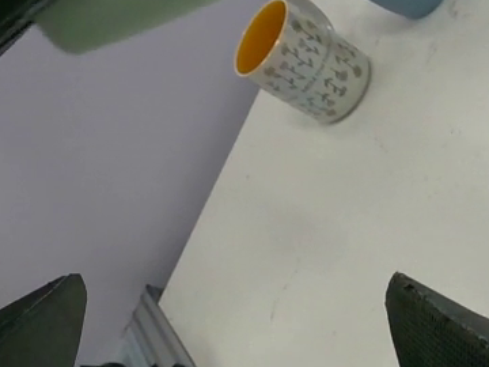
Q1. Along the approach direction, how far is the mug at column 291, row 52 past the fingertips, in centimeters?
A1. 35.7 centimeters more.

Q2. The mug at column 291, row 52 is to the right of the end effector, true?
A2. Yes.

